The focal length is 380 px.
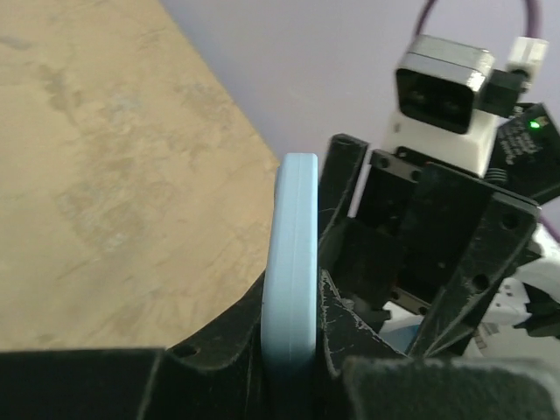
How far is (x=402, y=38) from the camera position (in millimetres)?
578

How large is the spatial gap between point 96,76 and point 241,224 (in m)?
0.264

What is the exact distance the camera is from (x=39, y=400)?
1.30 inches

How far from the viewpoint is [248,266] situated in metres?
0.549

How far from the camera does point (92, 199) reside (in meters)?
0.412

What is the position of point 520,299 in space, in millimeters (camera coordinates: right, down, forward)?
(322, 121, 471)

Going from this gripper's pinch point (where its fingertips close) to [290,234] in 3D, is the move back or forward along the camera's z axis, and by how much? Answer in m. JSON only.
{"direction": "back", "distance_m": 0.054}

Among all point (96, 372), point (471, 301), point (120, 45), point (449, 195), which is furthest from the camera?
point (120, 45)

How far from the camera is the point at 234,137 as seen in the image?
2.138 feet

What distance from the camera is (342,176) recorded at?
8.09 inches

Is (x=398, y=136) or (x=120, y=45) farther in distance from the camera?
(x=120, y=45)

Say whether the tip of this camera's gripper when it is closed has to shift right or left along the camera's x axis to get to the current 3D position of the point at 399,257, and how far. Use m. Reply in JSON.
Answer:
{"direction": "right", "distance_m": 0.061}

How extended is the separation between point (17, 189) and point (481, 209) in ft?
1.258

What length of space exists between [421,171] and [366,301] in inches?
3.33

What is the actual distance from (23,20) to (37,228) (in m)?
0.242

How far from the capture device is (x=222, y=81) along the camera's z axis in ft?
2.320

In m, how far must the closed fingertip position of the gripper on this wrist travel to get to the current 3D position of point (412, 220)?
0.085

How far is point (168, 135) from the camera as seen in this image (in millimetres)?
532

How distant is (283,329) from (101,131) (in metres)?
0.442

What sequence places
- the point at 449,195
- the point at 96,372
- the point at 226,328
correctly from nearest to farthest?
the point at 96,372 < the point at 226,328 < the point at 449,195

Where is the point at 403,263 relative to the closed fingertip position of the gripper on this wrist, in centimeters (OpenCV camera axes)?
(6.4, 0.5, 6.0)

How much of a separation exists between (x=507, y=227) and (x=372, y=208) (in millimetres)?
74

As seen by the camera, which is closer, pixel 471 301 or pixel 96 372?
pixel 96 372

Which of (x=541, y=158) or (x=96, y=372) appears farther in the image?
(x=541, y=158)

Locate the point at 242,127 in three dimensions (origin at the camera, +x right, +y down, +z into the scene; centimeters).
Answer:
(-6.5, -14.8, 68.4)

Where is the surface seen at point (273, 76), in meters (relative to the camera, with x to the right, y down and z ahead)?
(-0.010, -0.238, 0.676)

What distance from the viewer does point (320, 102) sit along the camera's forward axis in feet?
2.214
